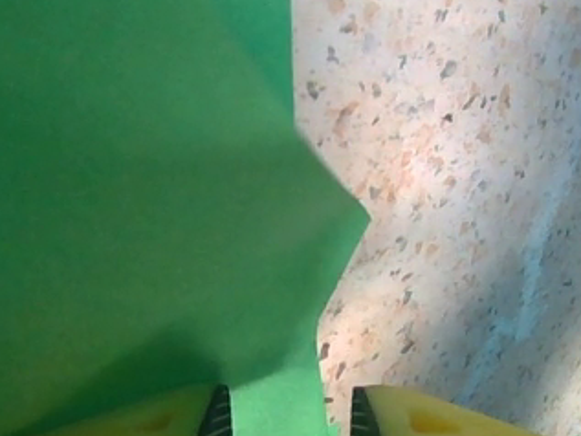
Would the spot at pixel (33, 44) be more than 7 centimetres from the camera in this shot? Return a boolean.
false

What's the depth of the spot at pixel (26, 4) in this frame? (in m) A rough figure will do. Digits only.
0.06

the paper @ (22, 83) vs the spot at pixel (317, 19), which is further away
spot at pixel (317, 19)

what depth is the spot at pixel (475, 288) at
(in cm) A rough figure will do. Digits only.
14

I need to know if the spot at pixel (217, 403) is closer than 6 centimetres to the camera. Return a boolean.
false

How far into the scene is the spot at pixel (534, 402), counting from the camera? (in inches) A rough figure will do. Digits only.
7

